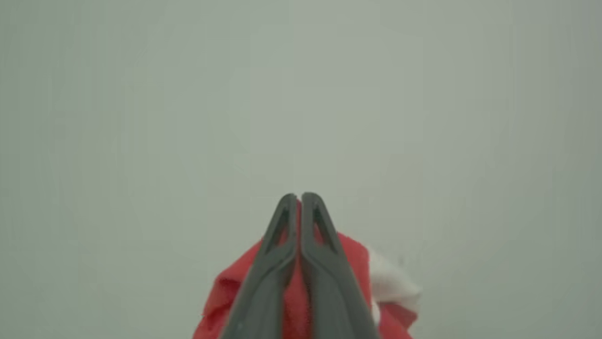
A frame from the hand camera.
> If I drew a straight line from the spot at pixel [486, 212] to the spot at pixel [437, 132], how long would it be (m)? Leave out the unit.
0.135
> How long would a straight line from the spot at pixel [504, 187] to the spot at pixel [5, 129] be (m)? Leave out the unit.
0.746
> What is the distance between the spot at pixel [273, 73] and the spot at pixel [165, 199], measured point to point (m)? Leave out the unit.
0.241
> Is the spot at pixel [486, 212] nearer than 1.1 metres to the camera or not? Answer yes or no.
yes
